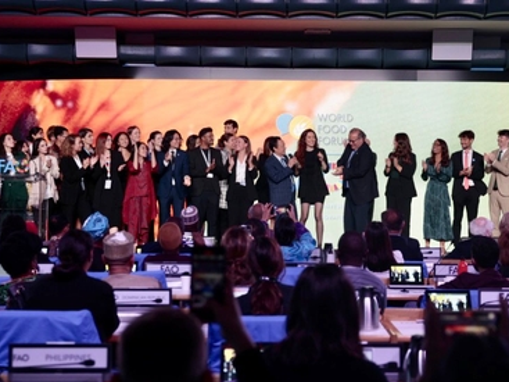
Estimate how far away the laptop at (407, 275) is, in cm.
810.9
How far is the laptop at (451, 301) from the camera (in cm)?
617.2
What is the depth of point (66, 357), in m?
4.227
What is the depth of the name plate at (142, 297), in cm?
641.8
